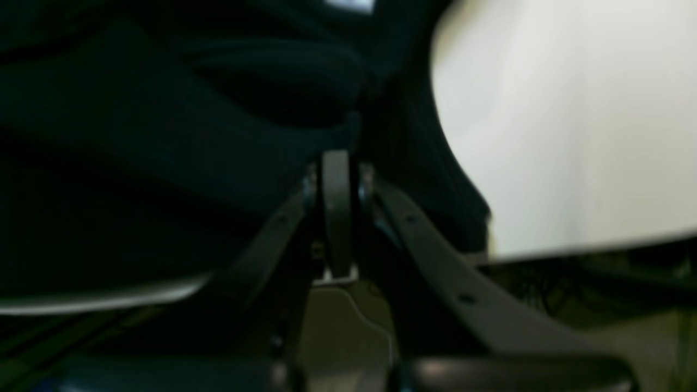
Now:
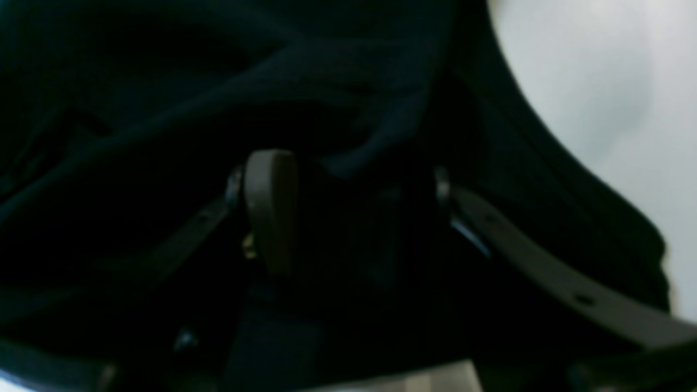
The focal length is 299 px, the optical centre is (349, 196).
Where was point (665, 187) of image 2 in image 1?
[475, 164]
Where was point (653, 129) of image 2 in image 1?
[475, 134]
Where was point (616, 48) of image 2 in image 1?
[466, 87]
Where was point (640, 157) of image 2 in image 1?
[467, 147]
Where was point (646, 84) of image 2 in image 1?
[476, 109]
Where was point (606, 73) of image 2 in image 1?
[459, 99]
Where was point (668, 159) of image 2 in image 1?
[479, 150]
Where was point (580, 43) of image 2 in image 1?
[450, 79]
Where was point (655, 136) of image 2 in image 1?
[475, 137]
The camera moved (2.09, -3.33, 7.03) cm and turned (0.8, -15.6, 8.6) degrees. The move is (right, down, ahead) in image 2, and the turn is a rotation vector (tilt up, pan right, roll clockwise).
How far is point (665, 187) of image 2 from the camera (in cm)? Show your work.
In image 1: (475, 164)
Lens distortion: small
Without the rotation = (475, 164) rotated by (-0.8, 15.6, -8.6) degrees = (578, 135)
Parallax in x = 578 - 665 = -87 px
Pixels from centre = 578 - 349 = 229 px
Depth = (focal length × move right - pixels from centre × move ahead) / parallax = (299 × 2.09 - 229 × 7.03) / (-87) = (624.91 - 1609.87) / (-87) = -984.96 / (-87) = 11.3 cm
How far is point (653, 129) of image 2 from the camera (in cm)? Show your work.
In image 1: (475, 134)
Lens distortion: small
Without the rotation = (475, 134) rotated by (-0.8, 15.6, -8.6) degrees = (572, 100)
Parallax in x = 572 - 653 = -81 px
Pixels from centre = 572 - 349 = 223 px
Depth = (focal length × move right - pixels from centre × move ahead) / parallax = (299 × 2.09 - 223 × 7.03) / (-81) = (624.91 - 1567.69) / (-81) = -942.78 / (-81) = 11.6 cm
